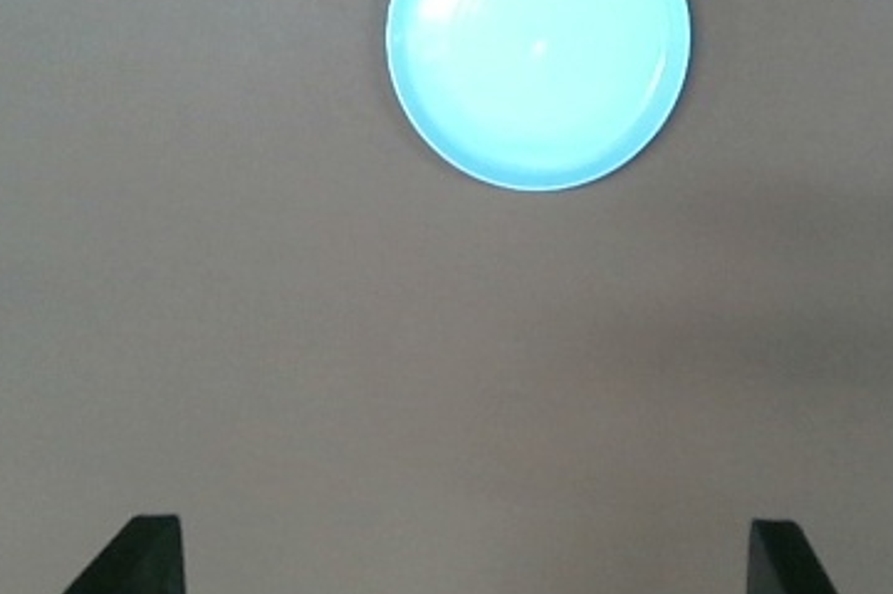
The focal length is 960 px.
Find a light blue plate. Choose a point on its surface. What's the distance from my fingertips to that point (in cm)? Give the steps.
Where the fingertips would meet: pixel (464, 574), depth ≈ 16.4 cm
Light blue plate: pixel (535, 28), depth ≈ 60.2 cm
Forward = object depth − fingertip depth = 60.2 − 16.4 = 43.8 cm
Right of the fingertips ≈ 1.7 cm
Down from the fingertips ≈ -17.7 cm
Distance = √(forward² + right² + down²) = √(43.8² + 1.7² + (-17.7)²) = 47.3 cm
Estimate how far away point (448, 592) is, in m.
0.666
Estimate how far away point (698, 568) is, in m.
0.658
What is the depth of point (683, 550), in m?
0.656
